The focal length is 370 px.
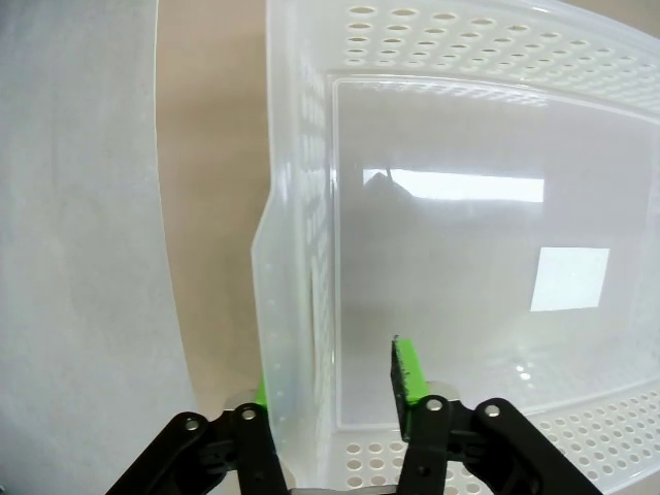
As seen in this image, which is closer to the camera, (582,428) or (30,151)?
(582,428)

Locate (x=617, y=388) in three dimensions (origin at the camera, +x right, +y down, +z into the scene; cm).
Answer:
(19.7, 9.3, 19.0)

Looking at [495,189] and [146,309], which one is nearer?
[495,189]

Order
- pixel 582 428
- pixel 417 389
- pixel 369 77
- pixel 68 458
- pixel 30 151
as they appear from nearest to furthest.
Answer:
1. pixel 417 389
2. pixel 369 77
3. pixel 582 428
4. pixel 30 151
5. pixel 68 458

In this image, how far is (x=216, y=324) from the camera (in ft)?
0.589

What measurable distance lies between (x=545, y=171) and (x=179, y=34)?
0.600ft

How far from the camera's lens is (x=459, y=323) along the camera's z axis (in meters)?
0.176

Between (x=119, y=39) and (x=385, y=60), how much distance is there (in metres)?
1.141

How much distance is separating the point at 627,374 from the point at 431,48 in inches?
9.40

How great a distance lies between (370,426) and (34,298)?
1.411 meters

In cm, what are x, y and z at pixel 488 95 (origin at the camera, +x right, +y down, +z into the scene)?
(7.1, -7.1, 14.7)

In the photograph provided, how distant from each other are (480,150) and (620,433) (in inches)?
7.75

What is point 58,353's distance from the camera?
3.674ft

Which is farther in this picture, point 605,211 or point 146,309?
point 146,309

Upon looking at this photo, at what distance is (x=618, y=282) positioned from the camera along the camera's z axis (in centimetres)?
16.9

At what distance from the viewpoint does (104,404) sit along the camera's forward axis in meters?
1.167

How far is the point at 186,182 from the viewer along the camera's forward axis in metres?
0.161

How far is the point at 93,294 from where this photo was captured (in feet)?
3.489

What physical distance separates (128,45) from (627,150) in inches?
46.95

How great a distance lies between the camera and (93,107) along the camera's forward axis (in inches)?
36.25

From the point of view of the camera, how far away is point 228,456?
0.093 meters

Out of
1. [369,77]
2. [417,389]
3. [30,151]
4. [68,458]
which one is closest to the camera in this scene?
[417,389]

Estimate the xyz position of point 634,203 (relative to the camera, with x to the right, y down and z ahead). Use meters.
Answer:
(0.169, -0.027, 0.157)
